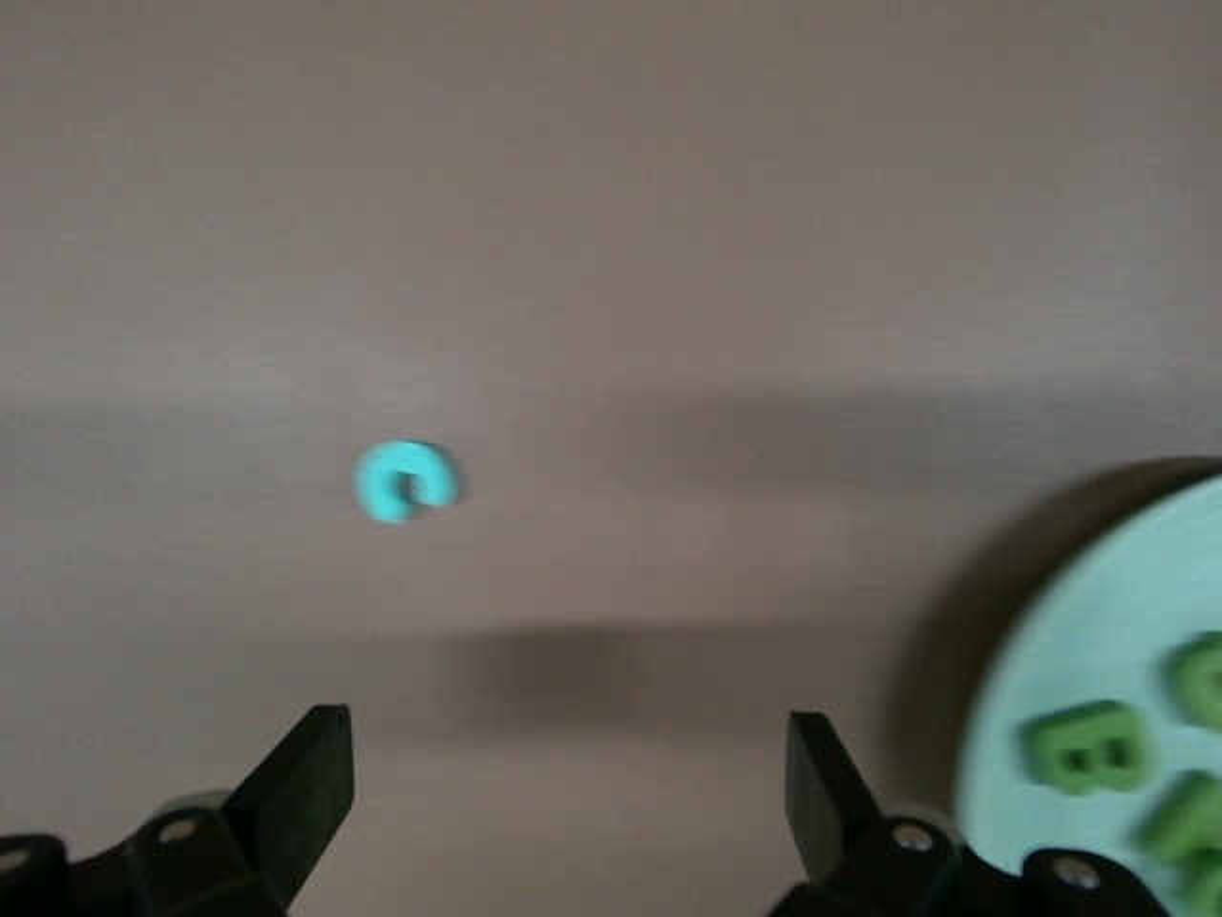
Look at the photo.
How long would the small green letter seen at 1083,749 be if I held it up to a ruler (millimetres)? Use a full sentence.

At full length, the small green letter seen at 1083,749 measures close to 33 mm.

the small green letter seen at 1083,749, width
Give it in millimetres. Use a full sentence.

Side to side, the width of the small green letter seen at 1083,749 is about 22 mm.

Camera distance of the small green letter seen at 1083,749 (millimetres)? Use a full sentence.

From the look of it, the small green letter seen at 1083,749 is 211 mm from the camera.

